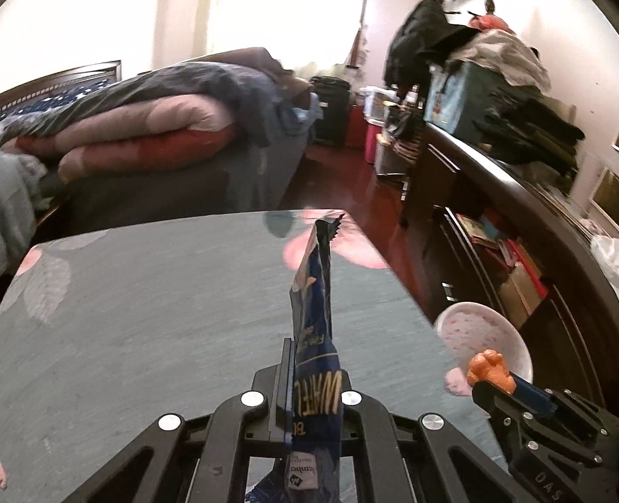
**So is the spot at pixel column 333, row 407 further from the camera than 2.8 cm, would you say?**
Yes.

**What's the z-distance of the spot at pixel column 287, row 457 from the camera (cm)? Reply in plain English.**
I'd estimate 5.9 cm.

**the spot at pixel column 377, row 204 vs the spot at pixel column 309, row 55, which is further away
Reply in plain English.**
the spot at pixel column 309, row 55

